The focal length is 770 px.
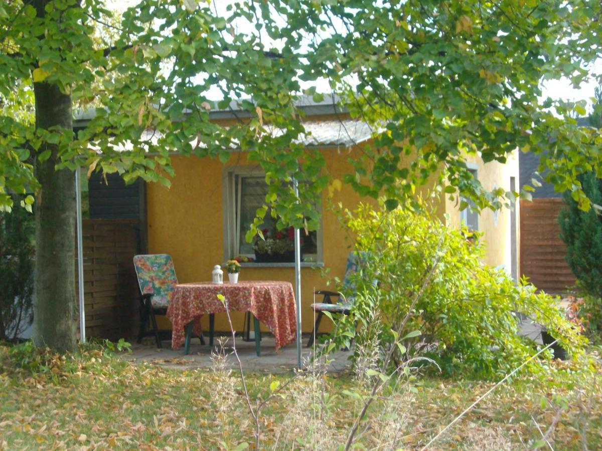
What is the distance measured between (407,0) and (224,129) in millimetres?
1635

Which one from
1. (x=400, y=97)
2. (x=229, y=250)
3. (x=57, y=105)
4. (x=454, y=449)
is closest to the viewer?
(x=454, y=449)

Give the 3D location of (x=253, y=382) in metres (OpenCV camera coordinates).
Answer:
(-0.43, 1.43, 7.00)

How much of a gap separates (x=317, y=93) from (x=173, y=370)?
3.74m

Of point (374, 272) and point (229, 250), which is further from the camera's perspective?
point (229, 250)

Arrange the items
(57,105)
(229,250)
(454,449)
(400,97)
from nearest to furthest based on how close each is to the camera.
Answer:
(454,449)
(400,97)
(57,105)
(229,250)

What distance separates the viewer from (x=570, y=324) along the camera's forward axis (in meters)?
7.16

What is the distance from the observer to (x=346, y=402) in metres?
6.08

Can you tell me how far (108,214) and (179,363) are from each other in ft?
11.6

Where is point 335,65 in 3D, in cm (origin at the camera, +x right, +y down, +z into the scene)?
(21, -100, 481)

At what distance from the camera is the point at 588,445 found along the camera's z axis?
4727 millimetres

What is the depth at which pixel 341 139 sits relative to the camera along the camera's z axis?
29.5 ft

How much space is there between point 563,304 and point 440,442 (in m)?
10.2

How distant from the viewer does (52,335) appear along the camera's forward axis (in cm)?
734

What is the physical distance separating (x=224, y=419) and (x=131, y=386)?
395cm

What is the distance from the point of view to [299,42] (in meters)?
5.27

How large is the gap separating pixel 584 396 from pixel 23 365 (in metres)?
4.86

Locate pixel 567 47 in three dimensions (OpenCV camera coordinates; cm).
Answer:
(195, -130, 562)

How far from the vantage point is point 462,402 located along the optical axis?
19.9ft

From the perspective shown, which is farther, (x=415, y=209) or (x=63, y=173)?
(x=63, y=173)

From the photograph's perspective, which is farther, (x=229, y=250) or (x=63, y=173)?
(x=229, y=250)

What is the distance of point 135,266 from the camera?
10141 millimetres

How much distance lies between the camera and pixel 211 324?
983cm
